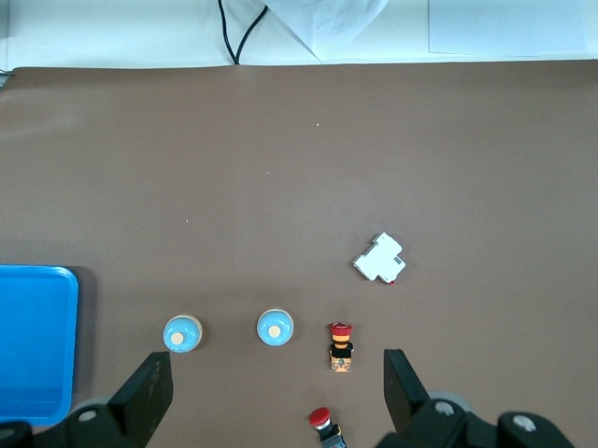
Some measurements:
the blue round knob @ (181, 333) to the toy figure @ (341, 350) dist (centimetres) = 26.9
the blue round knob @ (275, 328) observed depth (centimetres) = 60.1
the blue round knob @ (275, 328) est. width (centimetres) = 6.0
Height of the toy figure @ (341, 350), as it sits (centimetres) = 2.7
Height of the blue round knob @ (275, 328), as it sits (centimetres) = 4.1
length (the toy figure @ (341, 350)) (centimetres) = 8.2
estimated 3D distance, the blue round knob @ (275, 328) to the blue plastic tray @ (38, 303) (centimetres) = 42.3
